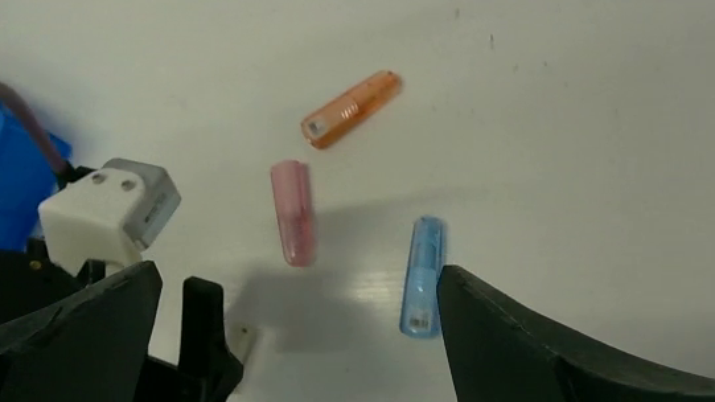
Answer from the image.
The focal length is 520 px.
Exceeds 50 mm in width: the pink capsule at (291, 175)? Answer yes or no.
No.

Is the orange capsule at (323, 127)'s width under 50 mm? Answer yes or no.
Yes.

